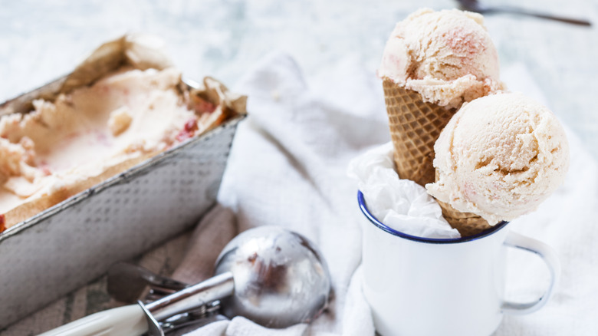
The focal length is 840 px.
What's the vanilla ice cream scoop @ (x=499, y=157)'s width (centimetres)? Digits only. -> 5.8
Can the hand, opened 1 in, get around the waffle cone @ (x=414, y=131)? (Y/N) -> N
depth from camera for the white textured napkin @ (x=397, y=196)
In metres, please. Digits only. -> 0.440
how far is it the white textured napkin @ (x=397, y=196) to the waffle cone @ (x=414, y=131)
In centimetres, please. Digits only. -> 3.5
